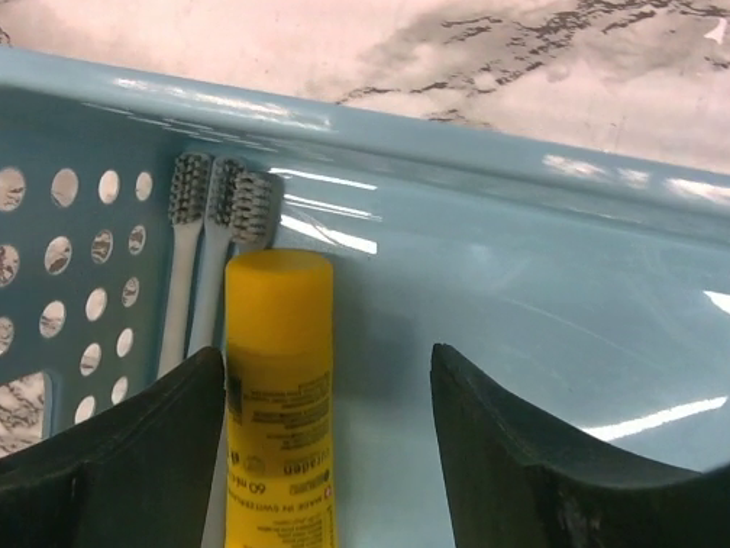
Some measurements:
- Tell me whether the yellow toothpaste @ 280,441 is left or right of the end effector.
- left
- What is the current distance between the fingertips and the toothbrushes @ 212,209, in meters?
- 0.053m
